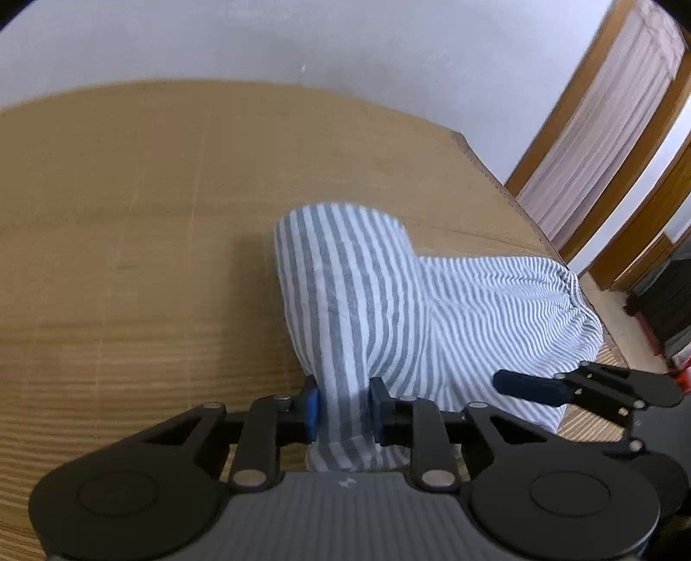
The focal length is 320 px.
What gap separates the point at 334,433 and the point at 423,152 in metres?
0.540

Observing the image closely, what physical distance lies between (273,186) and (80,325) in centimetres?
24.1

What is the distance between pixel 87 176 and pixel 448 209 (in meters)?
0.471

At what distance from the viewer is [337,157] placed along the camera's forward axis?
1.367ft

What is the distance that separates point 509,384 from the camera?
197 mm

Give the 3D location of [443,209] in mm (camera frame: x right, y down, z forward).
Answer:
(134, -126, 420)

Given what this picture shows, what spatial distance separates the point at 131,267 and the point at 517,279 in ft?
1.317

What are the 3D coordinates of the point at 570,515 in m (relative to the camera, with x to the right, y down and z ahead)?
(0.043, 0.041, 0.040)

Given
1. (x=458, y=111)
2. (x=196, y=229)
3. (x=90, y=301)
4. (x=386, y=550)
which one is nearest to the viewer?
(x=386, y=550)

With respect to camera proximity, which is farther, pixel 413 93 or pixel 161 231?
pixel 413 93

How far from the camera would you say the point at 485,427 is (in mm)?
78

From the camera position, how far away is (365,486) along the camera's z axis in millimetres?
57

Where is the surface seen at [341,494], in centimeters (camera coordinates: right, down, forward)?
(-0.1, 3.8, 5.4)

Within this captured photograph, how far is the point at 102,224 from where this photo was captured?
23.5cm

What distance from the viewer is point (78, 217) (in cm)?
22.9

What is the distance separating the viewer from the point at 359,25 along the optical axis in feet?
1.561

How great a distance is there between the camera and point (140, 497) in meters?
0.046

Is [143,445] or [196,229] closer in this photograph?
[143,445]

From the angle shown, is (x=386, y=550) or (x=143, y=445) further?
(x=143, y=445)

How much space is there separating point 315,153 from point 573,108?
1069 millimetres

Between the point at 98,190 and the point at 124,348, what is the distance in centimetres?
20.4

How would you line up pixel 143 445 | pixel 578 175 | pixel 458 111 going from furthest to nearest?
1. pixel 578 175
2. pixel 458 111
3. pixel 143 445

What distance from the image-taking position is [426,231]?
37.1 cm
